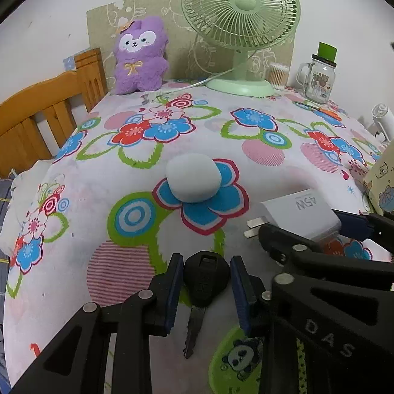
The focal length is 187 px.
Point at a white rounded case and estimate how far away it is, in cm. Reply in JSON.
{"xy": [193, 181], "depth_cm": 15.2}
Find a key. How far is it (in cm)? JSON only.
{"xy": [205, 280], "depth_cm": 11.3}
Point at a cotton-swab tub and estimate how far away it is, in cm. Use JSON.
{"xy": [277, 76], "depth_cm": 37.7}
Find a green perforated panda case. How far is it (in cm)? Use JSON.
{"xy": [237, 362], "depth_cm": 8.1}
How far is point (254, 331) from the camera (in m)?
0.061
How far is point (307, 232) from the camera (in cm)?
11.4
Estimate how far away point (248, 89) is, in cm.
33.1
